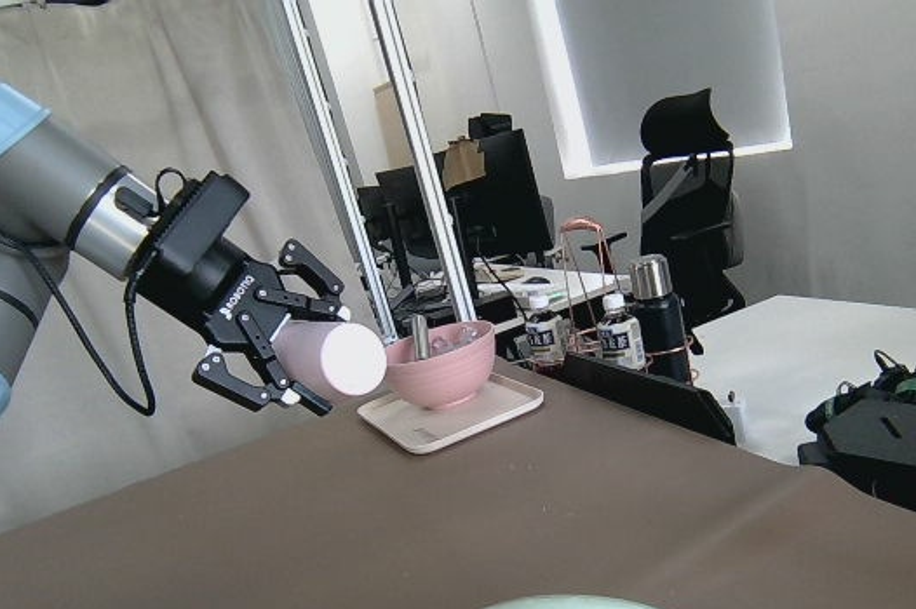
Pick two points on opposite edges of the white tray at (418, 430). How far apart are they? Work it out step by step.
Physical size ≈ 26.3 cm
Opposite edges: (378, 429), (543, 398)
Size in the image = √((543 − 378)² + (429 − 398)²) = 168 px
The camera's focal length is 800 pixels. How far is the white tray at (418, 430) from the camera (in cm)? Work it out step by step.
Depth = focal length × physical size / size in the image = 800 × 26.3 / 168 = 125.2 cm
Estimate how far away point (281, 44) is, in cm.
183.8
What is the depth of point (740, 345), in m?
1.497
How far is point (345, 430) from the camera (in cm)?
129.7
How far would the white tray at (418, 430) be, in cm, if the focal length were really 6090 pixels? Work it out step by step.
Depth = focal length × physical size / size in the image = 6090 × 26.3 / 168 = 953.4 cm
